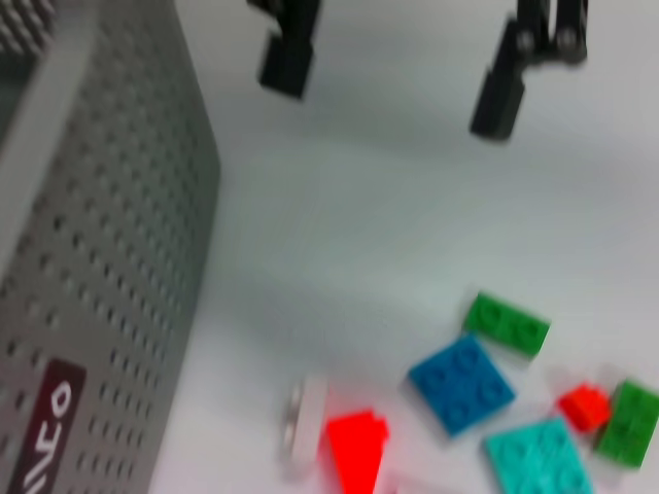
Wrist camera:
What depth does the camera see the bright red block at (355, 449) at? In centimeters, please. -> Approximately 23.5 cm.
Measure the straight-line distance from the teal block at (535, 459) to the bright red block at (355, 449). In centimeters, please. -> I'd say 6.7 cm.
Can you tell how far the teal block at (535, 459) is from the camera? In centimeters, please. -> Its depth is about 23.5 cm.
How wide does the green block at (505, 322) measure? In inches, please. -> The green block at (505, 322): about 0.7 in.
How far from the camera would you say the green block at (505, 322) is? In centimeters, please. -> 25.7 cm.
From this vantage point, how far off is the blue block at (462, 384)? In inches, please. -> Depth: 9.7 in.
